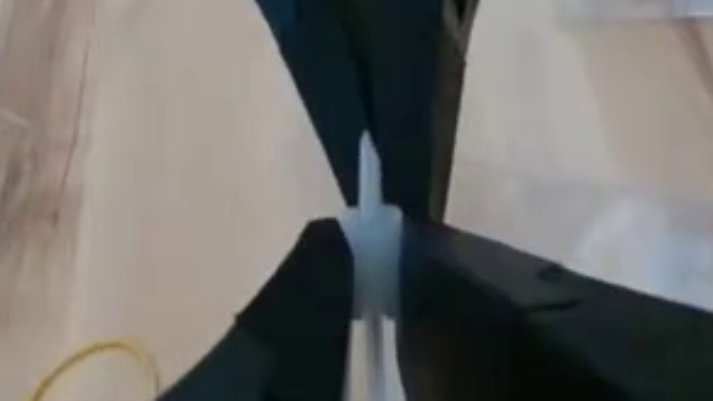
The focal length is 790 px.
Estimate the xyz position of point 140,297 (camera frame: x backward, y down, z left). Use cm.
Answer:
(-31.8, 3.9, 8.8)

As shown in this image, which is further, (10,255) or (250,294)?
(10,255)

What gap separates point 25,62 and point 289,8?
0.32 m

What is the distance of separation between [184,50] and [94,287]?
12.5 cm

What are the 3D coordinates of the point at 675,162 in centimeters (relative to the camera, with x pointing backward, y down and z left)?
(-30.4, -1.5, -11.7)

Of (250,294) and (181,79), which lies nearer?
(250,294)

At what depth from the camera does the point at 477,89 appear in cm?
33.6

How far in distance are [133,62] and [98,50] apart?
0.02m

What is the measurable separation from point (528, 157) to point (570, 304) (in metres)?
0.25

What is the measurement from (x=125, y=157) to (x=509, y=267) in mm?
300

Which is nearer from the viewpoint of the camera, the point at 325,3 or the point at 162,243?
the point at 325,3

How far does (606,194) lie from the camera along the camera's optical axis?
0.30 m

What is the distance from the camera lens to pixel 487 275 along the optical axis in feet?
0.26

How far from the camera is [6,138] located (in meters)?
0.37

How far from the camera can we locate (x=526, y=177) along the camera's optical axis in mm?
313

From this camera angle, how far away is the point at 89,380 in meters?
0.30

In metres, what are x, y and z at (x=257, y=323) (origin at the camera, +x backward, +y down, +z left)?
(-0.073, 0.011, 0.009)

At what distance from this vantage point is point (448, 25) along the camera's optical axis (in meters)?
0.12

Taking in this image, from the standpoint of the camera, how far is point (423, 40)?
11.9cm

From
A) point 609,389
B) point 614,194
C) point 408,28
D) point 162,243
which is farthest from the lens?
point 162,243

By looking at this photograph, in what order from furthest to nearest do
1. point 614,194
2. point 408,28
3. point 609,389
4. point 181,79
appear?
1. point 181,79
2. point 614,194
3. point 408,28
4. point 609,389

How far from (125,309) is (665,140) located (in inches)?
8.63

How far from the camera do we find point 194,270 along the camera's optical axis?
0.32 meters
